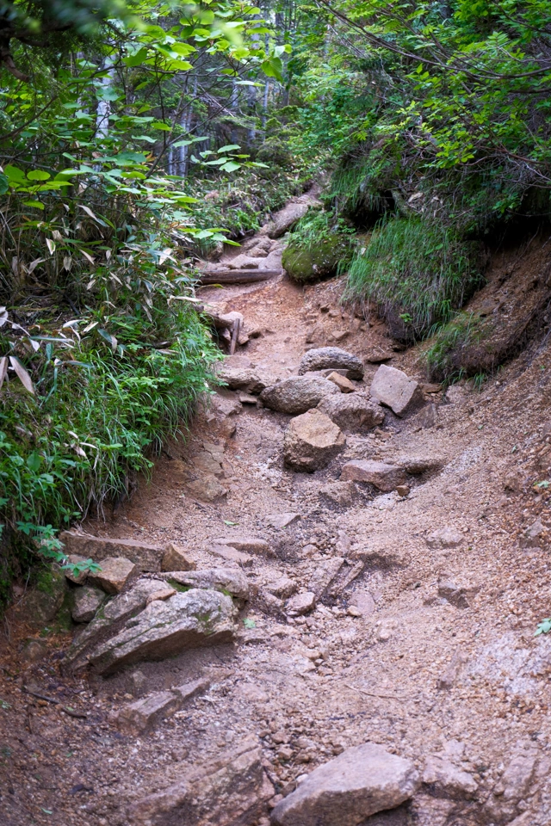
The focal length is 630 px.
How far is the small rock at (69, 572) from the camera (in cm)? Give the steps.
Edges: (76, 554), (76, 584)
True size ≈ 14.5 cm
Size in the image = 584 - 554 = 30 px
Depth = focal length * true size / size in the image = 630 * 14.5 / 30 = 304.5 cm
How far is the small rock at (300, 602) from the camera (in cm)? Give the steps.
Edges: (284, 607), (315, 600)
True size ≈ 17.7 cm
Size in the image = sqrt((315 - 284)^2 + (607 - 600)^2) = 32 px
Depth = focal length * true size / size in the image = 630 * 17.7 / 32 = 348.5 cm
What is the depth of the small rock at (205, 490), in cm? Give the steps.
Edges: (198, 479), (217, 501)
True size ≈ 21.0 cm
Size in the image = sqrt((217 - 198)^2 + (501 - 479)^2) = 29 px
Depth = focal length * true size / size in the image = 630 * 21.0 / 29 = 456.2 cm
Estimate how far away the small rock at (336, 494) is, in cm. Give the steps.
Edges: (319, 494), (358, 494)
True size ≈ 29.1 cm
Size in the image = 358 - 319 = 39 px
Depth = focal length * true size / size in the image = 630 * 29.1 / 39 = 470.1 cm
